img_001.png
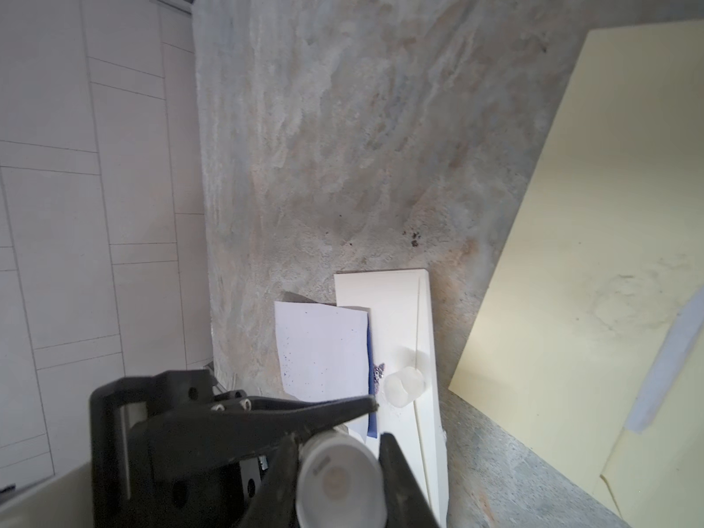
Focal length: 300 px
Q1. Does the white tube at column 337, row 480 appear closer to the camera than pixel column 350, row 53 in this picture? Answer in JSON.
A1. {"answer": true}

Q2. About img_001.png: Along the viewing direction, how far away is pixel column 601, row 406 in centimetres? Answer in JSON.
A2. {"answer_cm": 17.1}

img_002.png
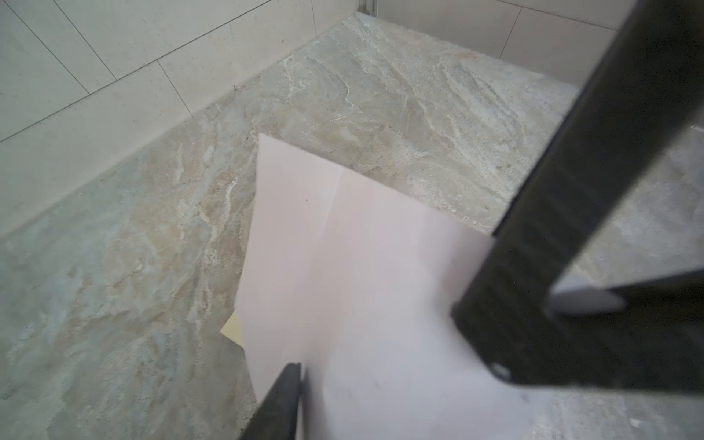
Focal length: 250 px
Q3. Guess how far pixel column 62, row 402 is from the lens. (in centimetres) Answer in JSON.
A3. {"answer_cm": 22.4}

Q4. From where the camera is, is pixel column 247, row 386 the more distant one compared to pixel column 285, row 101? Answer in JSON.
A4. {"answer": false}

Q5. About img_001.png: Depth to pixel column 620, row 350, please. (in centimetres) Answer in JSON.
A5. {"answer_cm": 16.5}

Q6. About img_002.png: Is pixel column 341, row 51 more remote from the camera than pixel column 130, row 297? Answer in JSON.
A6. {"answer": true}

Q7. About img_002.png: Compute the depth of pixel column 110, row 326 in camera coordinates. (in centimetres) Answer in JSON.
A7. {"answer_cm": 25.4}

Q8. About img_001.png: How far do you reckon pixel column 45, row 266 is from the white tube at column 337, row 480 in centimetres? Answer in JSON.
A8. {"answer_cm": 69.9}

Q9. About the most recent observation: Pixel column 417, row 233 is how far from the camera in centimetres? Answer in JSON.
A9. {"answer_cm": 7.1}

